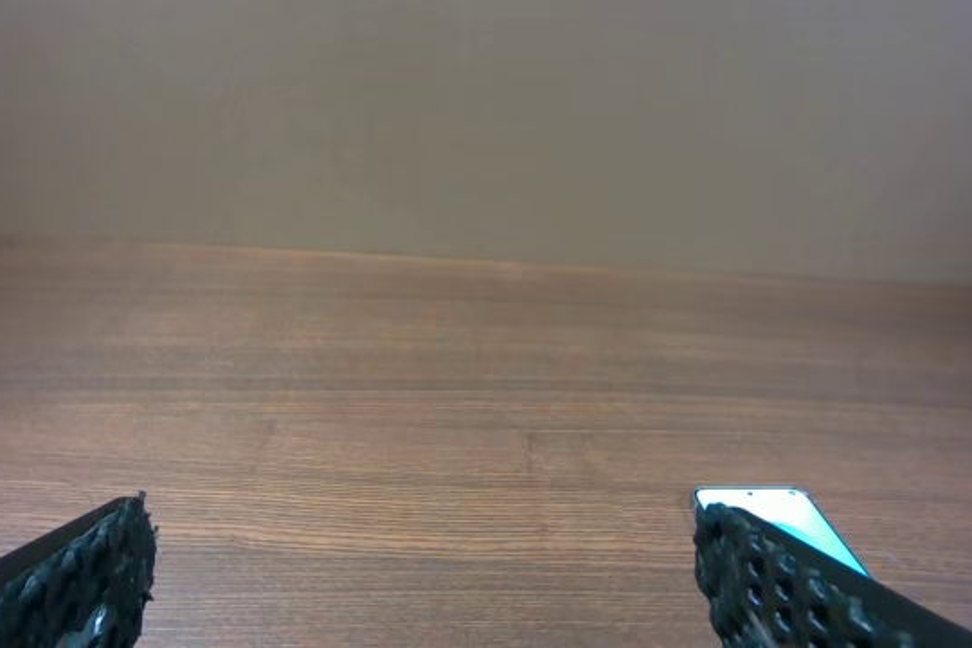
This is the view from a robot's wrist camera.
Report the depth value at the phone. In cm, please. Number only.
33.5

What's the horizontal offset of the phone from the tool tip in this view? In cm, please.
20.0 to the right

